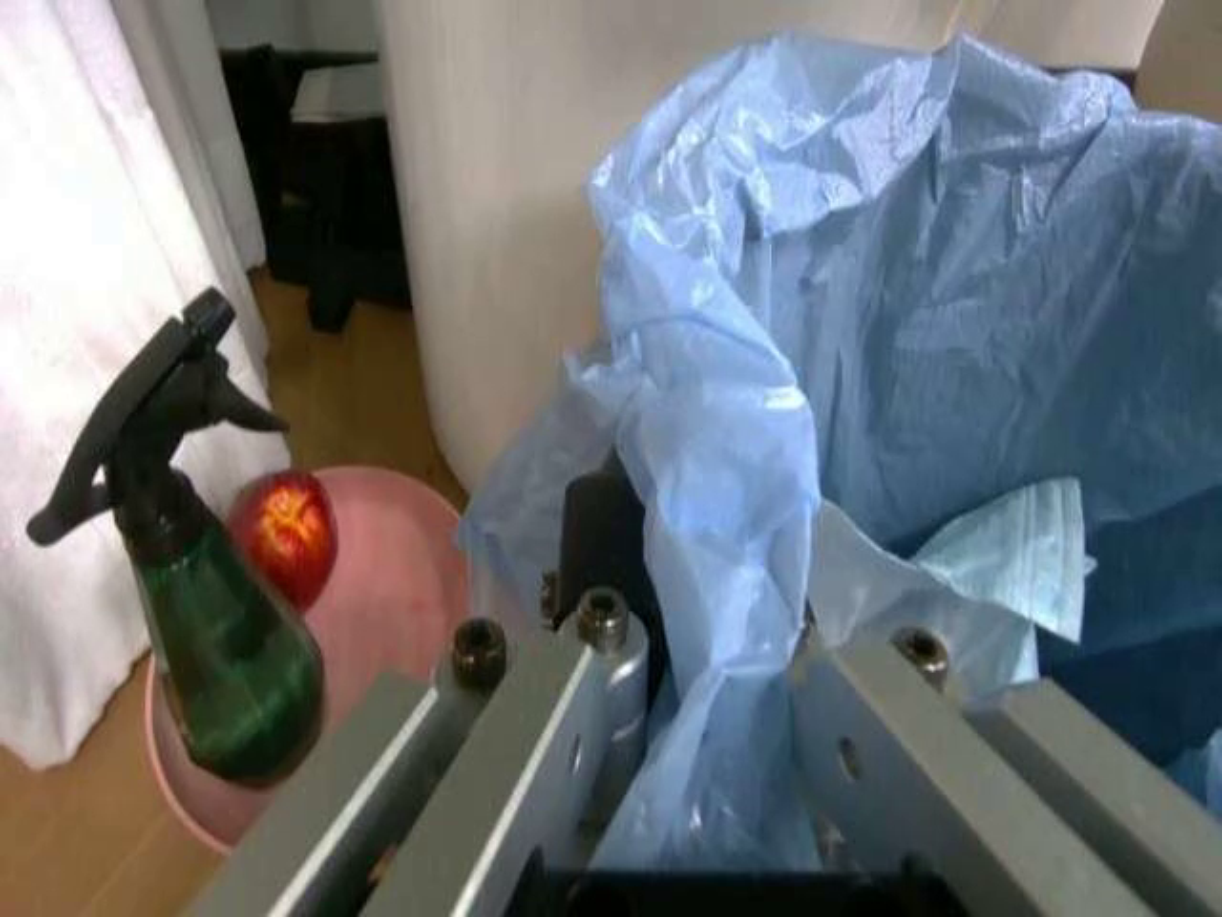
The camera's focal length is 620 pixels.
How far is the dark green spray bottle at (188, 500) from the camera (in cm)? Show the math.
True span ~ 18.9 cm
Opposite edges: (107, 389), (322, 682)
Span in the image = sqrt((322 - 107)**2 + (682 - 389)**2) = 363 px
Distance from the camera = focal length * true span / span in the image = 620 * 18.9 / 363 = 32.3 cm
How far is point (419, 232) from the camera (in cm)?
37.9
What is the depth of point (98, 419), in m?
0.230
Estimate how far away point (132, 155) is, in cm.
28.9
